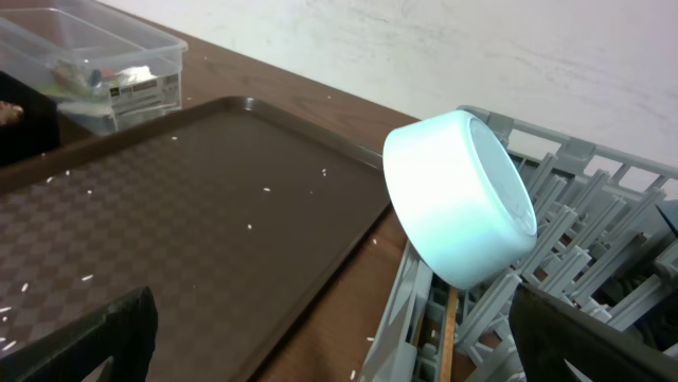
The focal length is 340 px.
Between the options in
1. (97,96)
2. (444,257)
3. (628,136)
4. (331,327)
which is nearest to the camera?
(444,257)

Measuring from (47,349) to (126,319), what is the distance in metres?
0.02

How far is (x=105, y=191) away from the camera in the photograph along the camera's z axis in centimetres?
33.3

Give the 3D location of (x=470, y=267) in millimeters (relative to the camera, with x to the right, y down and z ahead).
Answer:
(76, 44, 192)

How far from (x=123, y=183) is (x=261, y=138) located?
174 millimetres

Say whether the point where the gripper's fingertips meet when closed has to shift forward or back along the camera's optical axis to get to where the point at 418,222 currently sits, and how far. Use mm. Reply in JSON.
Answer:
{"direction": "forward", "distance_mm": 94}

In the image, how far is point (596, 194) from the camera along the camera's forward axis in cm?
41.1

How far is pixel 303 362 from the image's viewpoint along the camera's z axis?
24.0 cm

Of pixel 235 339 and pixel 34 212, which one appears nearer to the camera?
pixel 235 339

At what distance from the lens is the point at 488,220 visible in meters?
0.18

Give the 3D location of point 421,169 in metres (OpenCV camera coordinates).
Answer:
(0.048, -0.011, 0.192)

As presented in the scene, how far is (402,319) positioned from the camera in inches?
6.78

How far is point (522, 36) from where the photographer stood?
48.7 centimetres

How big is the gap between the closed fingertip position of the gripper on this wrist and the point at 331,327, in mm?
185

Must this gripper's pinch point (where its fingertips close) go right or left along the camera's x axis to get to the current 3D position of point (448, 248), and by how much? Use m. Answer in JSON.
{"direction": "right", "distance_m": 0.062}

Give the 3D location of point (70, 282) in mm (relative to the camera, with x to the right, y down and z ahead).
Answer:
(-197, 69, 253)

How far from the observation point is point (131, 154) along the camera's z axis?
38.6cm

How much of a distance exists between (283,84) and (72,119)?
33.0 centimetres

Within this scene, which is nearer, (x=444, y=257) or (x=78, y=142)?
(x=444, y=257)

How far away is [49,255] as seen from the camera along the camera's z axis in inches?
10.50

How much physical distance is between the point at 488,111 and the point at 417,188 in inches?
11.31

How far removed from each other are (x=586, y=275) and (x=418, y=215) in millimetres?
238

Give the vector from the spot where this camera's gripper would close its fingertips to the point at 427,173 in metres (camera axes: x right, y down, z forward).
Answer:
(0.051, -0.043, 0.094)

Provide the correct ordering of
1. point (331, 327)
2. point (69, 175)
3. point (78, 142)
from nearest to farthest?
point (331, 327) < point (69, 175) < point (78, 142)

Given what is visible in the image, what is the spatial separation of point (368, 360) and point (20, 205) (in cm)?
32.4

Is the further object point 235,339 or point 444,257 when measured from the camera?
point 235,339

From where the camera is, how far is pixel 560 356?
0.228 feet
